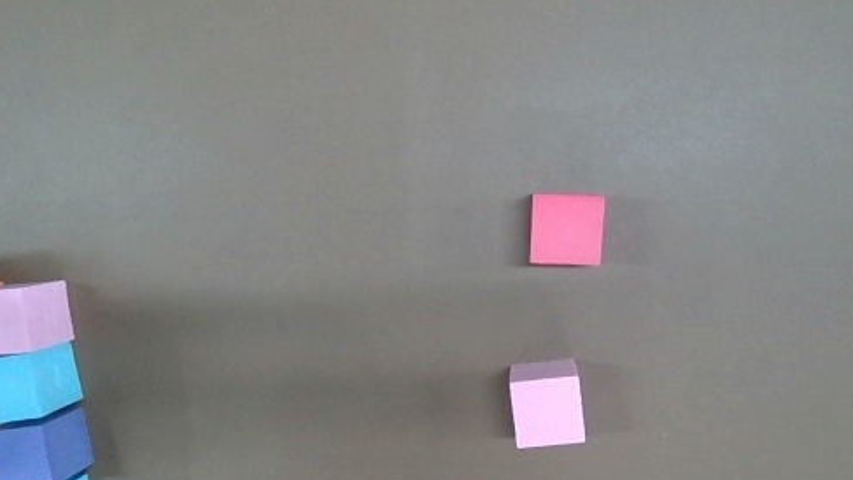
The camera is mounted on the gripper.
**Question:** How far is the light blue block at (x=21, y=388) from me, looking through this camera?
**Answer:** 61.9 centimetres

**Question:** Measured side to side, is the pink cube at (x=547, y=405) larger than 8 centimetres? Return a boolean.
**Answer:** False

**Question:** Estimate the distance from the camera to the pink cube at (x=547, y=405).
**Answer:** 58.8 centimetres

